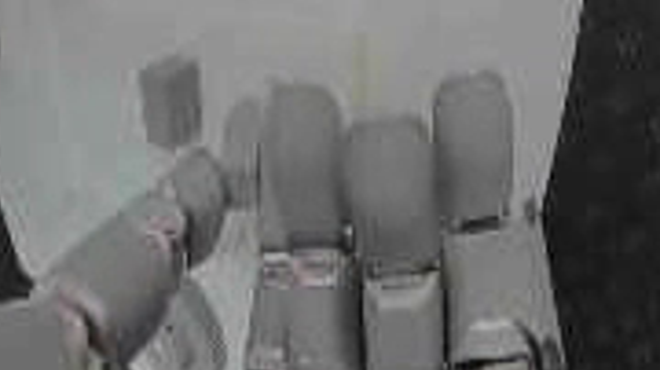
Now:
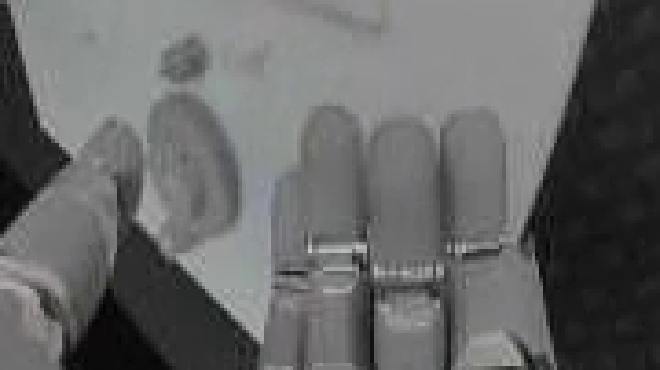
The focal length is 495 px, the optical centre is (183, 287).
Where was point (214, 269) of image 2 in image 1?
out of view
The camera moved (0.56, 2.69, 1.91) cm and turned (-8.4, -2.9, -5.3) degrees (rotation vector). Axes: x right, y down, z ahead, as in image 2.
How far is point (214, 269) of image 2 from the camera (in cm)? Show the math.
In image 1: out of view, so can't triangulate
Estimated depth ≈ 28.9 cm
